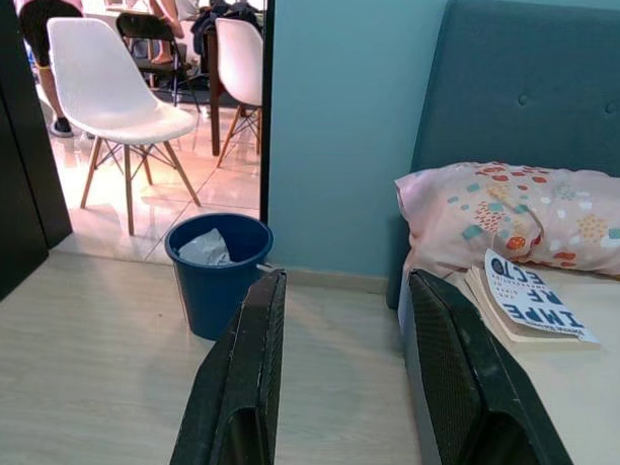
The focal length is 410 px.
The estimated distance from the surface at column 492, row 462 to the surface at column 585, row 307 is 800 mm.
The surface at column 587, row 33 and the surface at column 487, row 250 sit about 593 mm from each other.
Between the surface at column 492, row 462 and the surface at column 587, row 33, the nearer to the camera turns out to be the surface at column 492, row 462.
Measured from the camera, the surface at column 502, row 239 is 792 mm away.
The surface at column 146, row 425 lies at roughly 909 mm from the camera.
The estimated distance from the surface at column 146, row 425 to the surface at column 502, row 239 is 856 mm.
